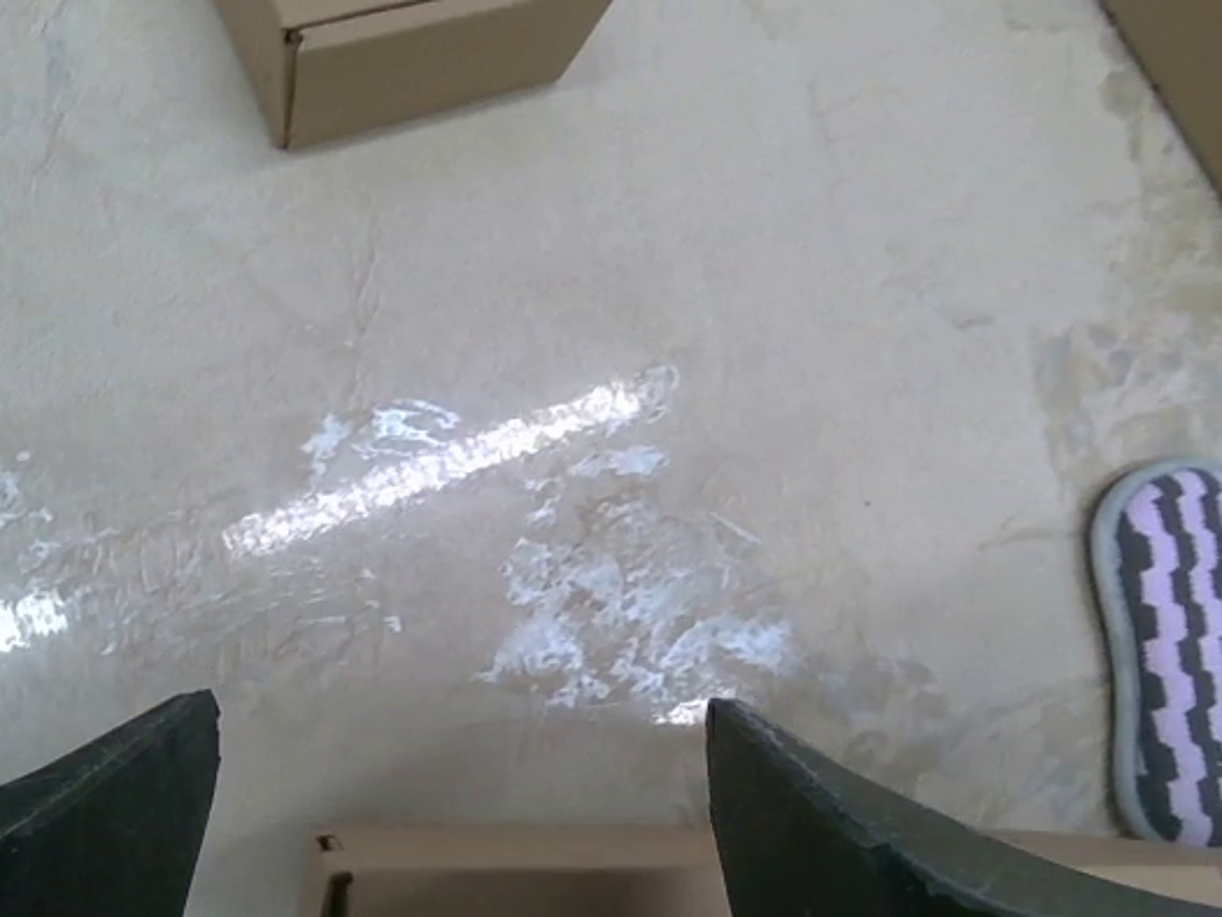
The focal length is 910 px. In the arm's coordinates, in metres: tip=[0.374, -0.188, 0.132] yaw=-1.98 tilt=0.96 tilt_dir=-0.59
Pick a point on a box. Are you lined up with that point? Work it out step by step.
Box: at (340, 68)
Spot straight below the gripper: (371, 690)
Gap right in the image ≈ -0.015 m
Gap up in the image ≈ 0.154 m
Image right, in the arm's axes = (cos(yaw), sin(yaw)) = (cos(-1.98), sin(-1.98)) = (-0.398, -0.917)
Image up, in the arm's axes = (-sin(yaw), cos(yaw)) = (0.917, -0.398)
Move = gap right × image right + gap up × image up = -0.015 × (-0.398, -0.917) + 0.154 × (0.917, -0.398) = (0.147, -0.048) m
Goal = tip + move = (0.374, -0.188) + (0.147, -0.048) = (0.521, -0.236) m
Distance to move = √(0.147² + (-0.048)²) = 0.155 m
Lined up (within 0.02 m)? 0.155 ≥ 0.02, so no
